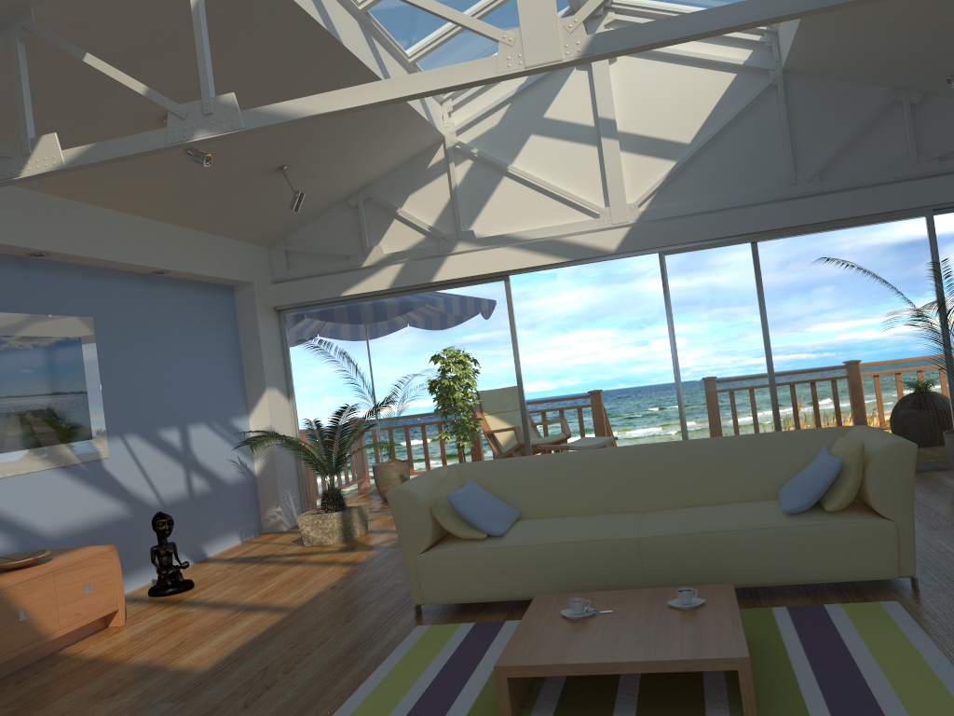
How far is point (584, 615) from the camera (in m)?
3.110
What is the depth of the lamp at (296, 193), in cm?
623.4
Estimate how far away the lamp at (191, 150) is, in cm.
487.3
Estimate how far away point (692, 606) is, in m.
3.067
